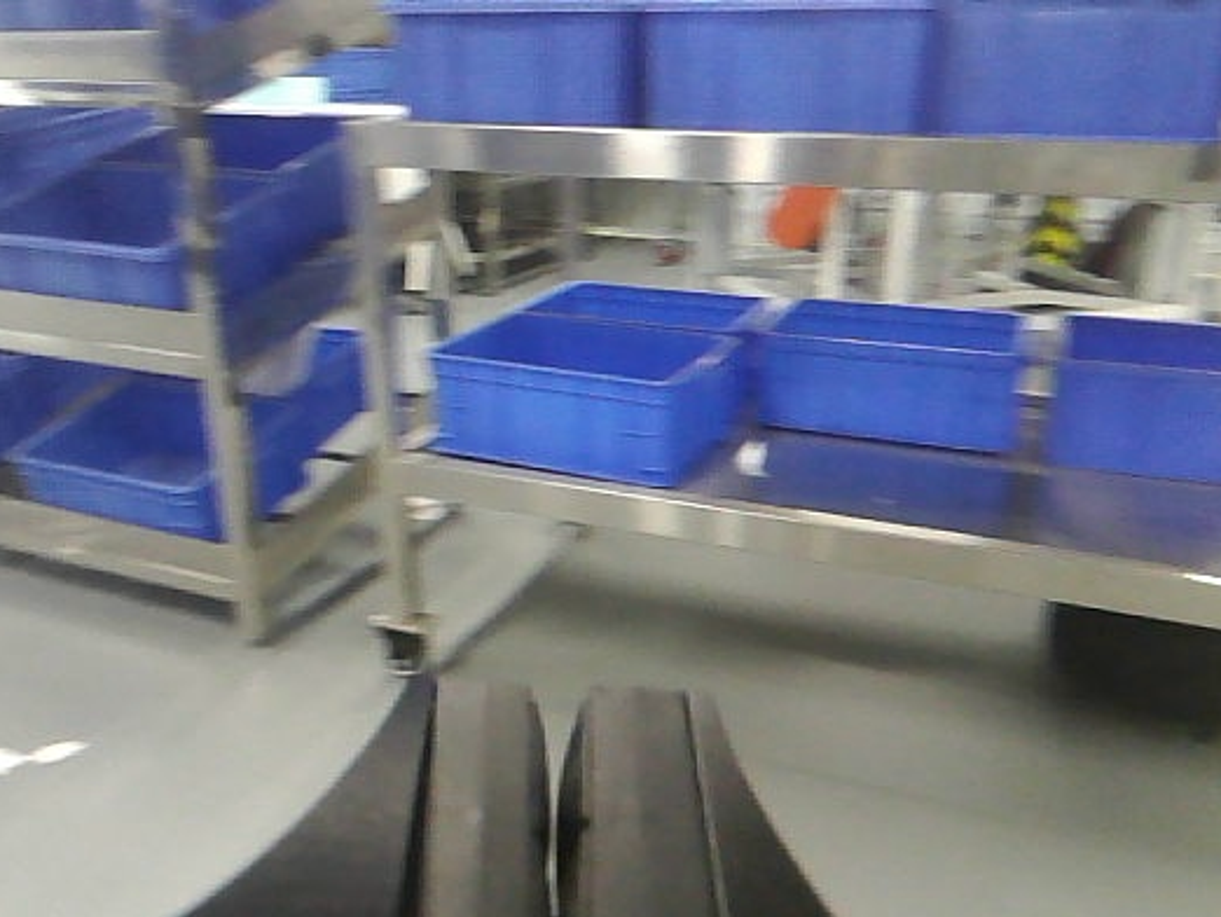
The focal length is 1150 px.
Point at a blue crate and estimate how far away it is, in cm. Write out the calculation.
Position in the image: (883, 373)
Edge pixels: (764, 366), (1016, 383)
Size in pixels = √((1016 − 764)² + (383 − 366)²) = 253 px
Actual size ≈ 37.0 cm
Depth = focal length × actual size ÷ size in pixels = 1150 × 37.0 ÷ 253 = 168.2 cm
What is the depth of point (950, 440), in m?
1.784
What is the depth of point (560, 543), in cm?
240.1
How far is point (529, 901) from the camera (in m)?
0.088
